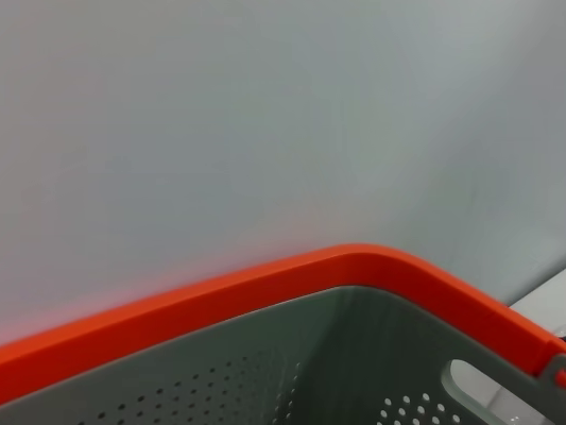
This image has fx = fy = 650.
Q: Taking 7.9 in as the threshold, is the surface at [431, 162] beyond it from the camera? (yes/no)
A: yes
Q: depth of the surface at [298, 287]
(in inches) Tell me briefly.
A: The camera is 13.7 in from the surface at [298, 287].
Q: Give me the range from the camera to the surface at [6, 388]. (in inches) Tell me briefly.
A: Close to 10.1 in.
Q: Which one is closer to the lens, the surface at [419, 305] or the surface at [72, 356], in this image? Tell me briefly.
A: The surface at [72, 356] is closest.
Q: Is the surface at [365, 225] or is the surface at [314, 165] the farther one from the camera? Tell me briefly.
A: The surface at [365, 225] is more distant.
